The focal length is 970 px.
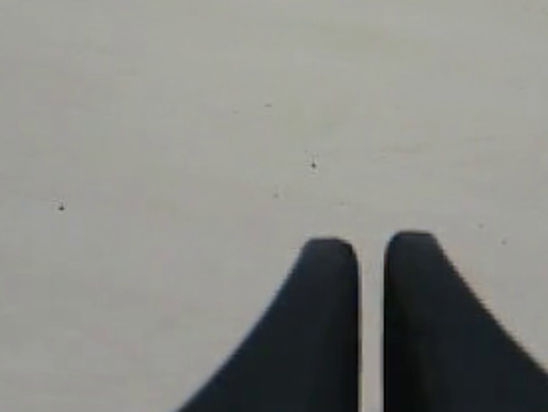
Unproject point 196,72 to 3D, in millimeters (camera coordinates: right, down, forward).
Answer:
(-36, -63, 457)

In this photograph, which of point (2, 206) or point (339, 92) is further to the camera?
point (339, 92)

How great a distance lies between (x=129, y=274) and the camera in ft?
1.189

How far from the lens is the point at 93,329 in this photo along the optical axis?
1.126 ft

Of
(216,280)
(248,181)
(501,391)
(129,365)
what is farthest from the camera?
(248,181)

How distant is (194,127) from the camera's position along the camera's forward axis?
0.427 metres

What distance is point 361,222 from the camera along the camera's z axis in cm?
39.4

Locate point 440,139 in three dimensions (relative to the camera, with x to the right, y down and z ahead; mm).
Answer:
(76, -30, 440)

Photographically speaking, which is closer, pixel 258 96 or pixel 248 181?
pixel 248 181

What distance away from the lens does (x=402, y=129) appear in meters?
0.442

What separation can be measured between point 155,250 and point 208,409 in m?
0.294

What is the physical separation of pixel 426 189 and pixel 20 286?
0.549ft

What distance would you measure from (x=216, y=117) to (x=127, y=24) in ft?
0.274

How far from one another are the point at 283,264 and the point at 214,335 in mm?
42

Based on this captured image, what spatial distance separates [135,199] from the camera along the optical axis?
1.281 ft

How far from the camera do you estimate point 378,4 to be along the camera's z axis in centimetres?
52.2

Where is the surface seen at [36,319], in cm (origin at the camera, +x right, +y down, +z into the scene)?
(-8.0, 3.7, 34.4)

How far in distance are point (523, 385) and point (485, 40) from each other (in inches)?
17.59

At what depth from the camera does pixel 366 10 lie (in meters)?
0.515

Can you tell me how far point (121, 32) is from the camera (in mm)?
474

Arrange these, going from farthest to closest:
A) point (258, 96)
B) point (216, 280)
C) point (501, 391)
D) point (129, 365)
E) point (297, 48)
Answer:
point (297, 48) > point (258, 96) > point (216, 280) > point (129, 365) > point (501, 391)

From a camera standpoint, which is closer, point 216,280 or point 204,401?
point 204,401
